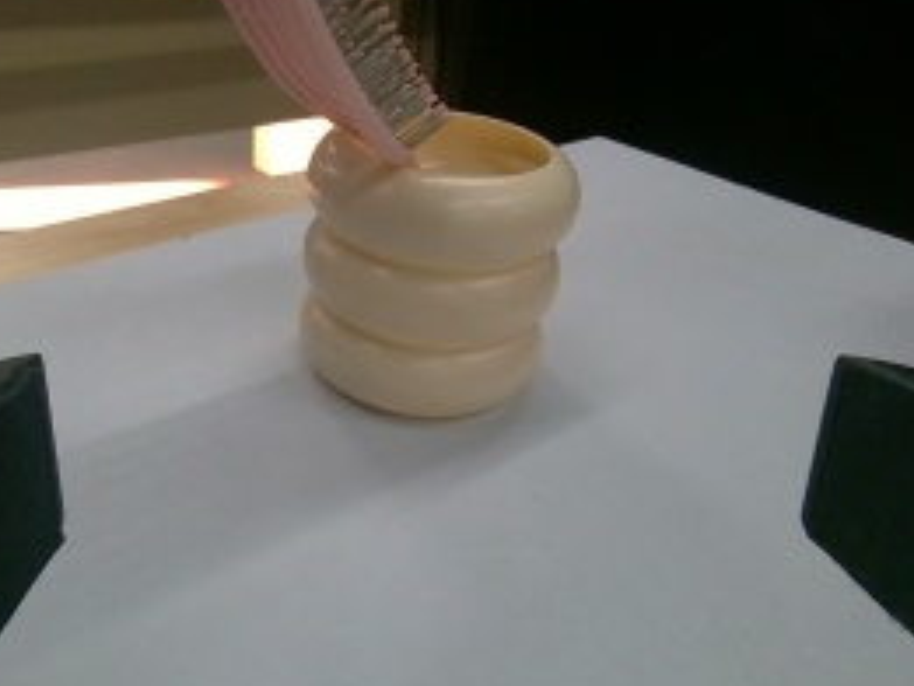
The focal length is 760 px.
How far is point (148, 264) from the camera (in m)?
0.397
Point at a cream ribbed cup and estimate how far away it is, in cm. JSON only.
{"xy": [435, 236], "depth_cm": 25.6}
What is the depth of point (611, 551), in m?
0.254
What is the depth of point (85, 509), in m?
0.253
